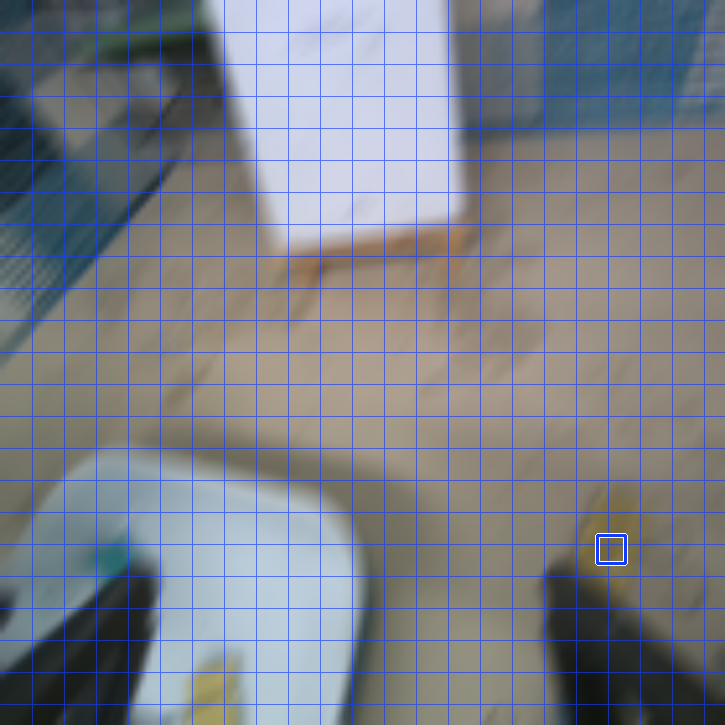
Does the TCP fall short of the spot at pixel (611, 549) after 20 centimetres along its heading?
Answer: no
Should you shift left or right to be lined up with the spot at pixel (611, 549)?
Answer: right
